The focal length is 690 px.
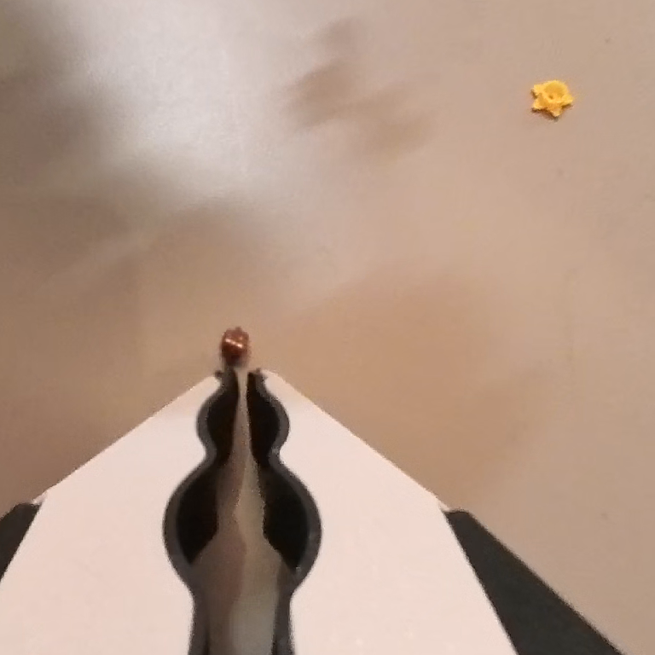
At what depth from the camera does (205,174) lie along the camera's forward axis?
0.178 meters

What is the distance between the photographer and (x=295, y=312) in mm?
165

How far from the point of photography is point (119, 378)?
6.02 inches

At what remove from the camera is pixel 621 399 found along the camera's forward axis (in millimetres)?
165

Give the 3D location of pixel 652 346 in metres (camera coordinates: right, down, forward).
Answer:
(0.073, 0.007, 0.172)

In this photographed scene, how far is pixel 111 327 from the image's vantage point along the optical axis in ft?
0.518

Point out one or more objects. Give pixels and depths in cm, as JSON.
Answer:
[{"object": "tiny brown stud", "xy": [235, 344], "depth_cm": 15.5}]

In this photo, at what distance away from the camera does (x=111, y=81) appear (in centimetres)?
18.6

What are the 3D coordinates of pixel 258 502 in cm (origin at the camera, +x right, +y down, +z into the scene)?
(-1.6, 3.9, 14.5)

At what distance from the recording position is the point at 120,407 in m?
0.150

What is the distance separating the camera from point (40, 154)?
0.573 feet
